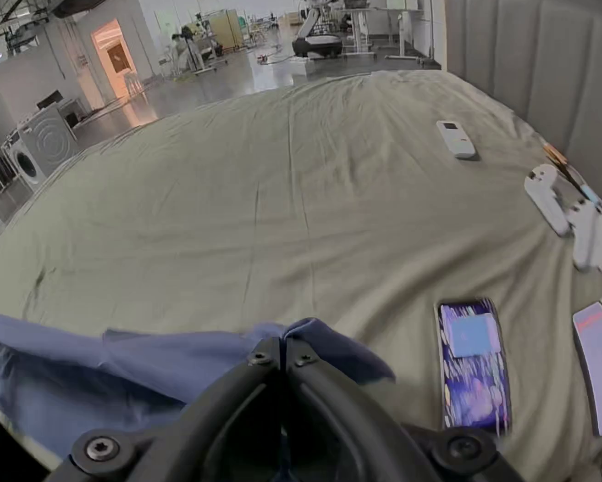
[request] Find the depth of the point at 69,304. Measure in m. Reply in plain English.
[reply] From the viewpoint of this photo, the point at 69,304 is 0.319 m away.
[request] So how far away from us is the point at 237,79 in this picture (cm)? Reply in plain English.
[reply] From the lens, the point at 237,79 is about 321.7 cm away.
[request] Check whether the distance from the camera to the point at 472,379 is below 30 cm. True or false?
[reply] True.
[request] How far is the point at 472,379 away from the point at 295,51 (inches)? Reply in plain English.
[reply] The 3D distance between the point at 472,379 and the point at 295,51 comes to 159.9 in.
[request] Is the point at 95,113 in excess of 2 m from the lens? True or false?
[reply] True.
